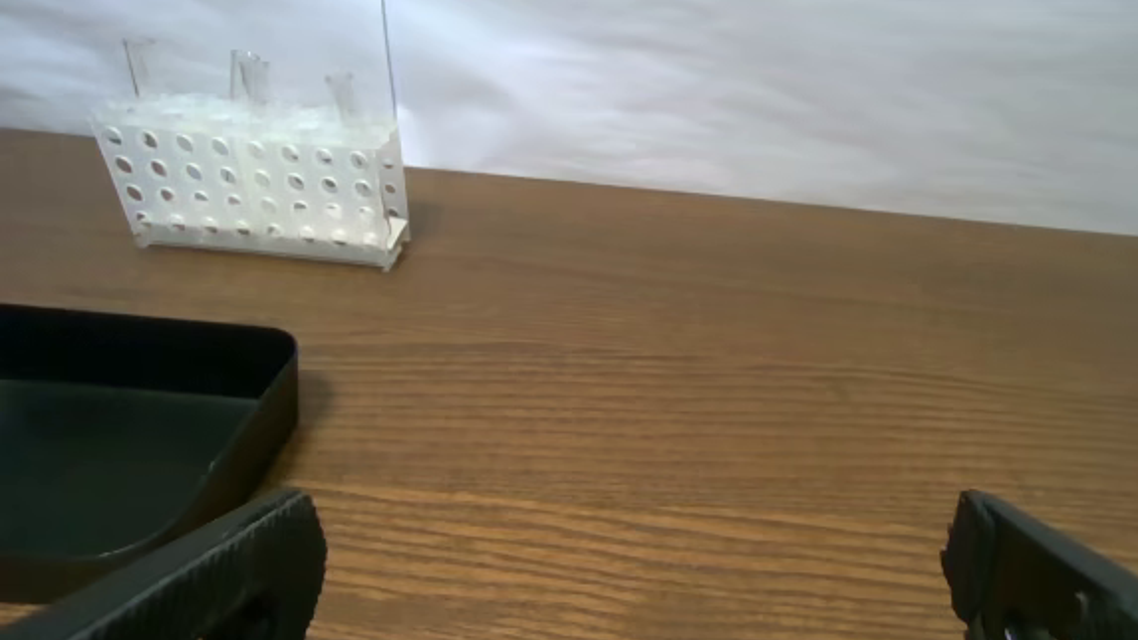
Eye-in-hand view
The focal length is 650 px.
How broad is the white perforated plastic rack?
10.4 centimeters
What is the true length of the white perforated plastic rack, not its size in pixels?
18.7 centimeters
Given the white perforated plastic rack and the black tray, return the one farther from the camera.
the white perforated plastic rack
